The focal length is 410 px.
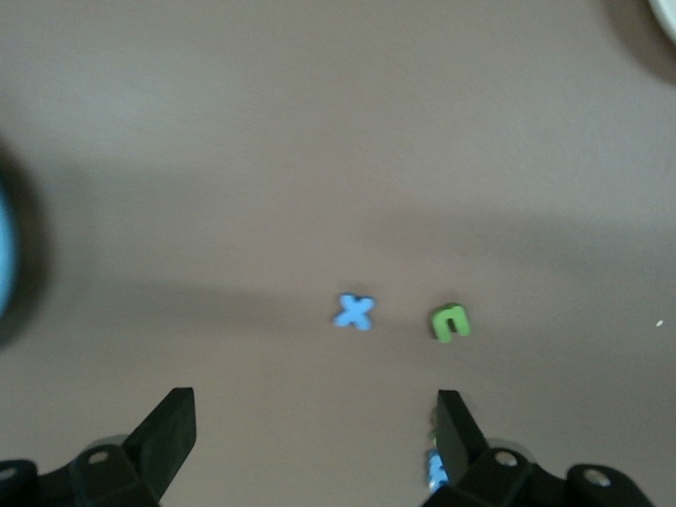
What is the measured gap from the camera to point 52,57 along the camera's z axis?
0.854 feet

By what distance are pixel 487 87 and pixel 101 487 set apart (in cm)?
28.2

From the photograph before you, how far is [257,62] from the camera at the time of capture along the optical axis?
0.858 feet

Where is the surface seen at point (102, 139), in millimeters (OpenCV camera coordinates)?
(-159, -79, 271)

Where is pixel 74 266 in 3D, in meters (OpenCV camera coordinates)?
(-0.189, 0.006, 0.288)

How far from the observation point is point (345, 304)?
11.46 inches

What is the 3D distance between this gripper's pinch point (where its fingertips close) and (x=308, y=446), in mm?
178

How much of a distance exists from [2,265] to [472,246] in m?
0.311

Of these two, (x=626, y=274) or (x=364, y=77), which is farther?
(x=626, y=274)

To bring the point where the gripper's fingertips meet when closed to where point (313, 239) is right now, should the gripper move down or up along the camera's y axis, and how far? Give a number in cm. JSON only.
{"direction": "up", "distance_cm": 7.5}

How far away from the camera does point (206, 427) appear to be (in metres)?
0.316

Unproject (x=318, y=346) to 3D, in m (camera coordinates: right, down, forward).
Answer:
(-0.017, 0.066, 0.303)

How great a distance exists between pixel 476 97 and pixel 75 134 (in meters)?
0.267

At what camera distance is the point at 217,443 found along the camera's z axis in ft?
1.046

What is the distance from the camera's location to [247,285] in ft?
0.959

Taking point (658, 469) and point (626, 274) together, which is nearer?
point (626, 274)

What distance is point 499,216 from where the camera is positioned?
0.931 feet

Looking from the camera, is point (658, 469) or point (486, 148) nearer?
point (486, 148)

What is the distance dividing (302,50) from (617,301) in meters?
0.283

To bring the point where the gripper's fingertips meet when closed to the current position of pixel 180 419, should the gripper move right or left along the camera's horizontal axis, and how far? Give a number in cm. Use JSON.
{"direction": "left", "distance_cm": 4.4}

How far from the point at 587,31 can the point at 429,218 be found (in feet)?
0.505

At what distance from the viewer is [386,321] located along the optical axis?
299 mm

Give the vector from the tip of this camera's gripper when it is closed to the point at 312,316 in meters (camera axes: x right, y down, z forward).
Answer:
(-0.011, -0.020, 0.133)

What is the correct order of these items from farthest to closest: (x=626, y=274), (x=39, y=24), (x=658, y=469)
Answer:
(x=658, y=469)
(x=626, y=274)
(x=39, y=24)

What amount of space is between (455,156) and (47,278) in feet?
0.981

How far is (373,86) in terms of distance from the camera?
26.5 centimetres

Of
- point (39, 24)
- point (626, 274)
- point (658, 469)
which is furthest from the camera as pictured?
point (658, 469)
